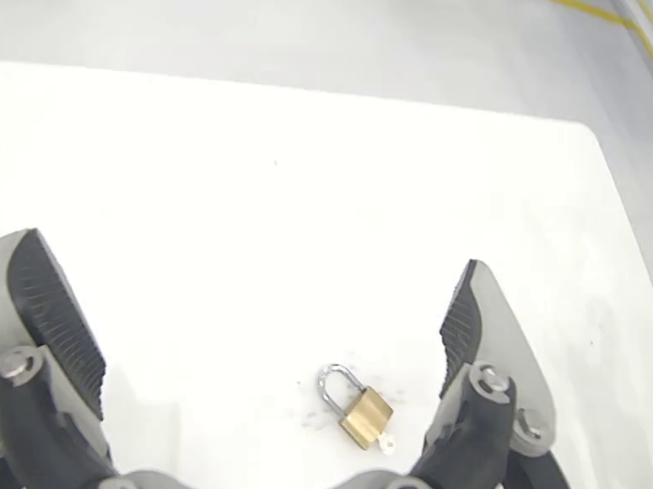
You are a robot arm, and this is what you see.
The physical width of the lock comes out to four centimetres.
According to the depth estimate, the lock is thirty-six centimetres from the camera.
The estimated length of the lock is ten centimetres.
